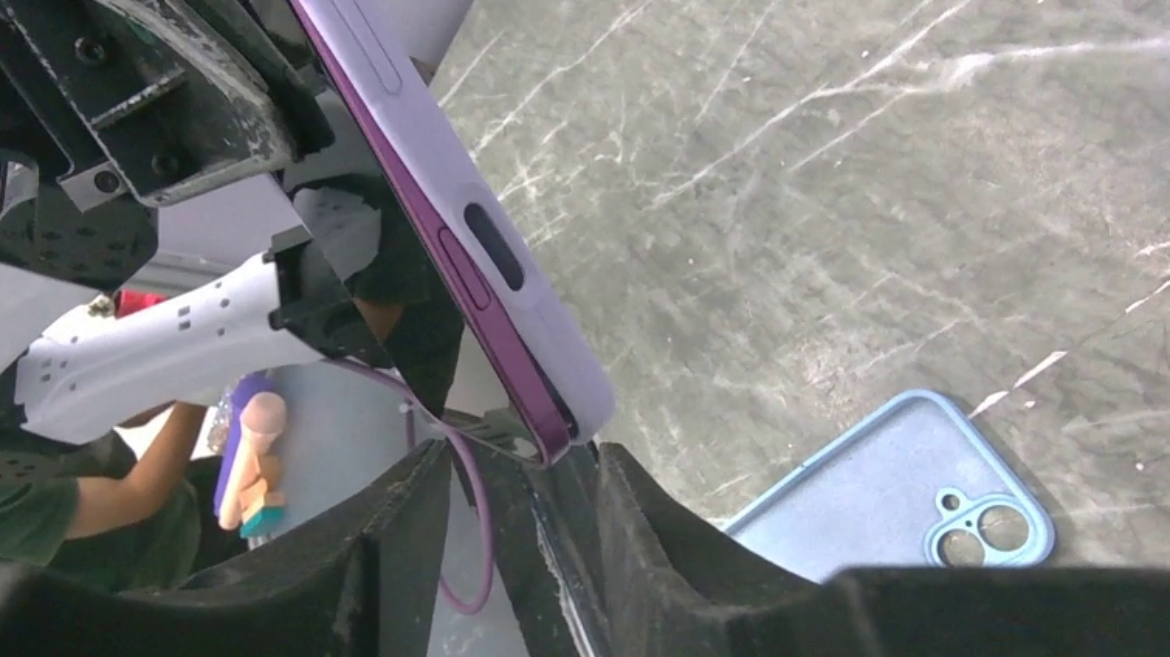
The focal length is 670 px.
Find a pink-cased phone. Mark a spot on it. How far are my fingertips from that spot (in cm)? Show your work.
Where the fingertips would meet: at (520, 453), depth ≈ 14.9 cm
Pink-cased phone: at (518, 318), depth ≈ 12.9 cm
Ahead = object depth - fingertip depth = 12.9 - 14.9 = -2.0 cm
Right of the fingertips ≈ 0.0 cm
Down from the fingertips ≈ -2.8 cm
Distance = √(ahead² + right² + down²) = √((-2.0)² + 0.0² + (-2.8)²) = 3.4 cm
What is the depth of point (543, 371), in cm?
13.4
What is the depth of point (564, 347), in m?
0.137
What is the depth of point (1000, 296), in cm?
25.6
